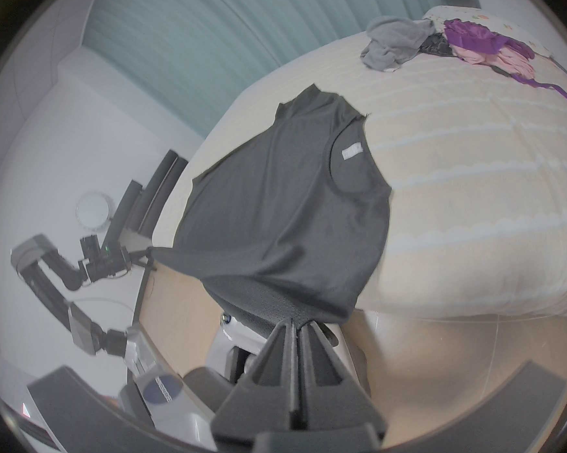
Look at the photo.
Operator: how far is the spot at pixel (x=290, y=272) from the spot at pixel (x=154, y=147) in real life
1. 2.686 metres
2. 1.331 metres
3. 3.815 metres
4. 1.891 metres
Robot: 1
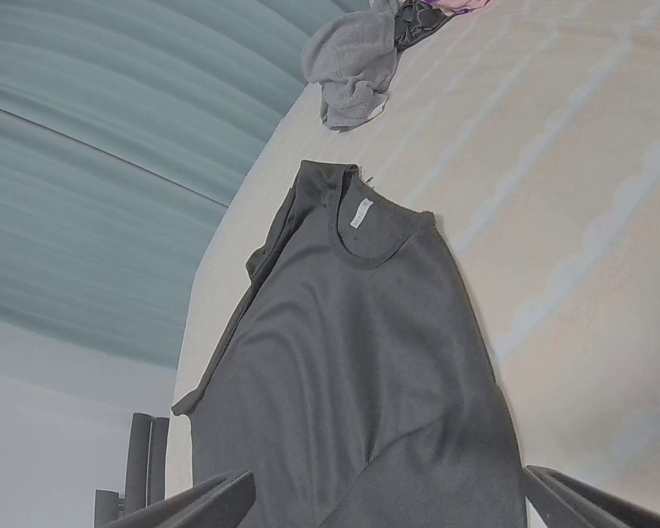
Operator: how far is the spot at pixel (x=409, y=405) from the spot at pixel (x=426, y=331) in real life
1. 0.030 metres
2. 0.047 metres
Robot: 2
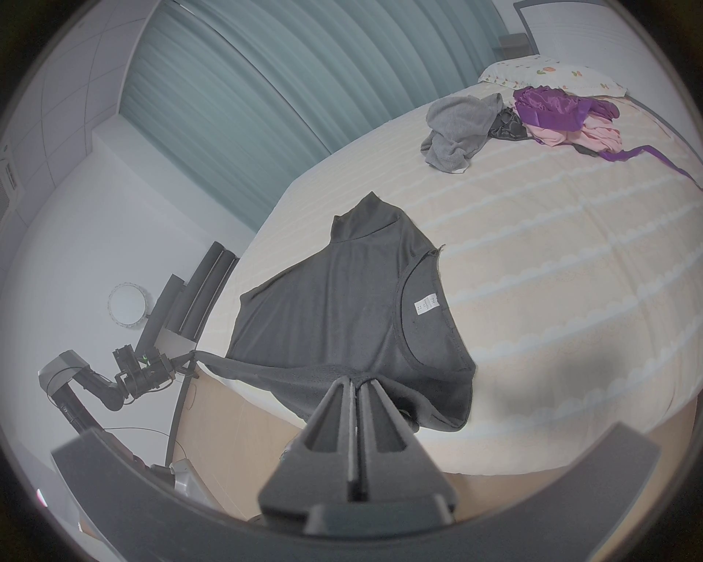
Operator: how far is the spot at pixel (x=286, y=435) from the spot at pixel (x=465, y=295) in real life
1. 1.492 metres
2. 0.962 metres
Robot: 2
